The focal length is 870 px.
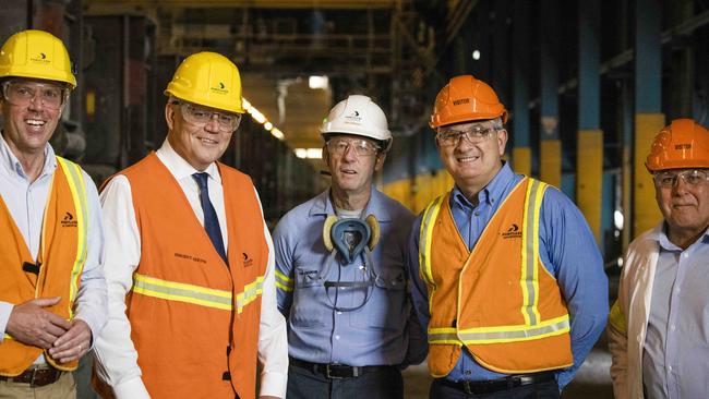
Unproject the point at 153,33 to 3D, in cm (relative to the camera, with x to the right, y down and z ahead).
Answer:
(-245, -202, 1053)

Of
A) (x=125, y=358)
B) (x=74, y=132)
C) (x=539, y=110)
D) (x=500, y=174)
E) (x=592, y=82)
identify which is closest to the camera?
(x=125, y=358)

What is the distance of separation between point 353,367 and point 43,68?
1.72 meters

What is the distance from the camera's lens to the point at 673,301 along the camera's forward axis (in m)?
3.12

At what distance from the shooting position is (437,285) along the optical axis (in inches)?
133

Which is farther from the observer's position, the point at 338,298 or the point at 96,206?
the point at 338,298

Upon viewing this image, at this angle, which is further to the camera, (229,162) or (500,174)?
(229,162)

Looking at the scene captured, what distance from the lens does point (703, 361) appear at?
119 inches

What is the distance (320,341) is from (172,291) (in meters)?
0.96

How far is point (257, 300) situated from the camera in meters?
3.24

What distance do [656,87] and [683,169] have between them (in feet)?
26.6

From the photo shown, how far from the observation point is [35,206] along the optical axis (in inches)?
116

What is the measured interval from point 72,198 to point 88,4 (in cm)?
1958

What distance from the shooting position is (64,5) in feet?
22.6

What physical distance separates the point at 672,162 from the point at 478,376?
1.10 meters

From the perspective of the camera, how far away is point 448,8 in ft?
80.5

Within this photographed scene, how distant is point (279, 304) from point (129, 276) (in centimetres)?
115

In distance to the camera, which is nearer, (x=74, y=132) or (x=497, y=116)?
(x=497, y=116)

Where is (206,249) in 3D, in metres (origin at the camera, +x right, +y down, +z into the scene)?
(-0.51, 0.17, 3.00)

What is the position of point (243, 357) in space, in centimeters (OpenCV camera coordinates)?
(-40, 56, 310)

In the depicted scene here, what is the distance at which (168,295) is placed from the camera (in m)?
2.91

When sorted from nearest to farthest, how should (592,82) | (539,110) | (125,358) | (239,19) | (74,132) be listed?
1. (125,358)
2. (74,132)
3. (592,82)
4. (539,110)
5. (239,19)

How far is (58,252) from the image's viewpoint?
2908mm
